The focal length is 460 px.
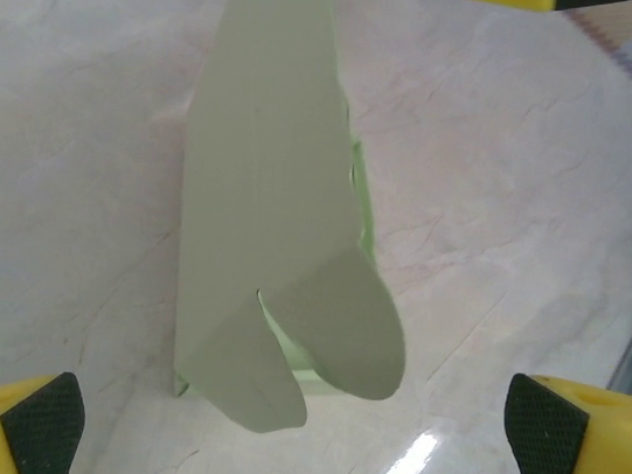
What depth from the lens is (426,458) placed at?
0.842 ft

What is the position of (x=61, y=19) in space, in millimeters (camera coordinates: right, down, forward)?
(-172, -147, 294)

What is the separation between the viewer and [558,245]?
0.376 metres

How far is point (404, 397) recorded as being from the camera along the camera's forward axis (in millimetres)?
268

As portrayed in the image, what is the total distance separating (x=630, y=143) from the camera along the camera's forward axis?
1.606 feet

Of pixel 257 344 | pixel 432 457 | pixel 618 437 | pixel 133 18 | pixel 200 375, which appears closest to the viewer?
pixel 618 437

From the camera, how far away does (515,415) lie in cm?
9.3

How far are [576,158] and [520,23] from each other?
7.35 inches

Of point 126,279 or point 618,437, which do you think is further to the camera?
point 126,279

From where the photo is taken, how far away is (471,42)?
468 millimetres

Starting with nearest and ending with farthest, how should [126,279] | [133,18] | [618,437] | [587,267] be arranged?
1. [618,437]
2. [126,279]
3. [133,18]
4. [587,267]

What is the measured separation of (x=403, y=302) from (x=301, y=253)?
8.29 inches

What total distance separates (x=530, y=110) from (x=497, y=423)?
304mm

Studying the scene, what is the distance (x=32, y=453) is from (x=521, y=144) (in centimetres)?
43.2

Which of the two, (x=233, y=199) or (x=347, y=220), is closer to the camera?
(x=347, y=220)

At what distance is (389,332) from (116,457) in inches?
6.62

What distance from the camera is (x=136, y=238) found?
9.80 inches

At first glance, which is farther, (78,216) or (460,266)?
(460,266)

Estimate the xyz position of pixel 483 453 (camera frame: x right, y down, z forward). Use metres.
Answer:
(0.096, 0.125, 0.271)

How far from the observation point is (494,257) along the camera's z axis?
1.127 ft

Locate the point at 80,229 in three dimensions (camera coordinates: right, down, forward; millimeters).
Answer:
(-127, -4, 240)

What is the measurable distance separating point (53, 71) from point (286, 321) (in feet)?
0.864

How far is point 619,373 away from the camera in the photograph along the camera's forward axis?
0.337 meters
